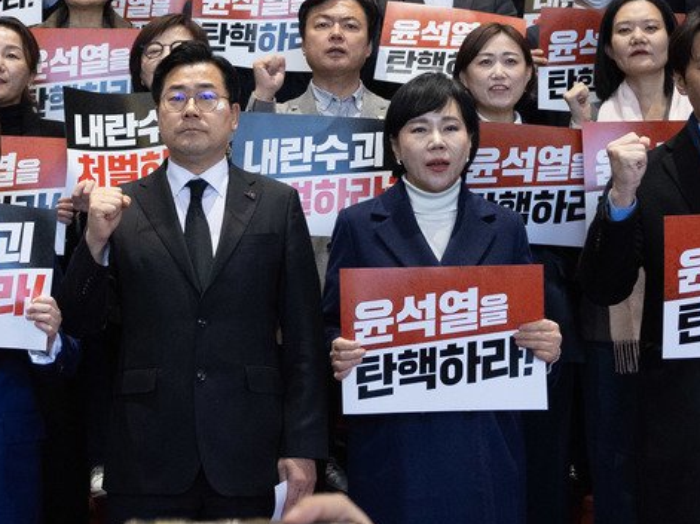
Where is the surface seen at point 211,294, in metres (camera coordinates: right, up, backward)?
(-0.34, -0.08, -3.41)

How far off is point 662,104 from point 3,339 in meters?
2.25

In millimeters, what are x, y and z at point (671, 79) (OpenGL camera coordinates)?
(962, 555, -4320)

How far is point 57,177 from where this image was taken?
166 inches

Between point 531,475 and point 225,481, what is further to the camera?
point 531,475

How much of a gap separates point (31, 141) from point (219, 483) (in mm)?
1391

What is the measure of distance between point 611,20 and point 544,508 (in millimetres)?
1578

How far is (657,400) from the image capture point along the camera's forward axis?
3466mm

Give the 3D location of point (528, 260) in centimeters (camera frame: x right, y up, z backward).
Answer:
(46, 1, -371)

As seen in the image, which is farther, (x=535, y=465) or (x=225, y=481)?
(x=535, y=465)

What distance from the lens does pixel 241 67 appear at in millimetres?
5643

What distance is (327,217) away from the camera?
415 cm

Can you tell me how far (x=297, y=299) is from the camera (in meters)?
3.48

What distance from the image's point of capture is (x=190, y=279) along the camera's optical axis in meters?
3.42

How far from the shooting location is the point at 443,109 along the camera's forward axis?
3611 mm

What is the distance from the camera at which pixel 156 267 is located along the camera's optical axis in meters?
3.42

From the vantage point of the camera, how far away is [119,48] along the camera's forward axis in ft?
16.9

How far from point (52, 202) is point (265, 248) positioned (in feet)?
3.32

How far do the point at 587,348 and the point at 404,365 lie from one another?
2.73 feet

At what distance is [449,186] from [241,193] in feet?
1.77
